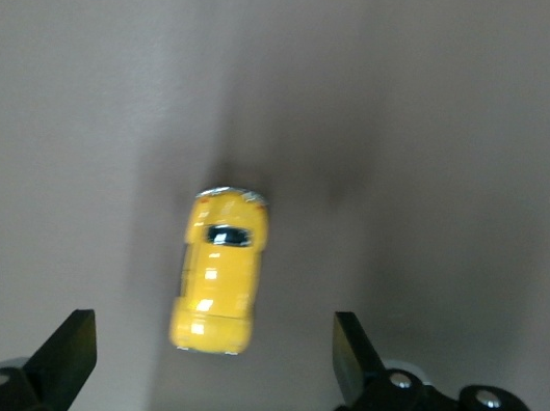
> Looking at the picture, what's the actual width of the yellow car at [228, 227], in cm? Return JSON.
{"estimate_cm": 4.1}
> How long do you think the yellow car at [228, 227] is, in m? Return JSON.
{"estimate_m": 0.092}
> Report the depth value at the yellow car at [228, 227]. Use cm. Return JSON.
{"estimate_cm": 21.2}
